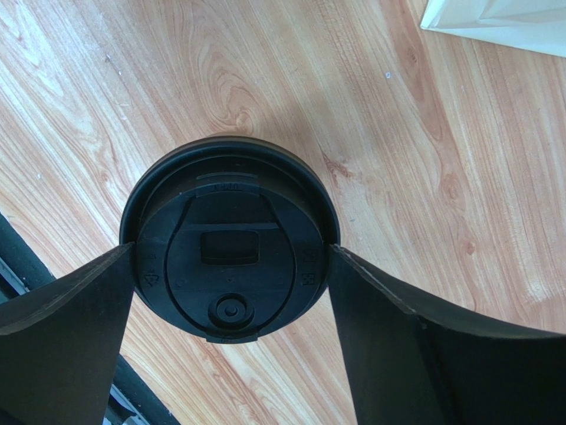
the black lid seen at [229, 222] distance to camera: 13.4 centimeters
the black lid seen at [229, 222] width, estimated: 7.8 centimeters
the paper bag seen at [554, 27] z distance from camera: 20.5 centimeters
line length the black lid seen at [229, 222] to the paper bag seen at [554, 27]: 21.7 centimeters
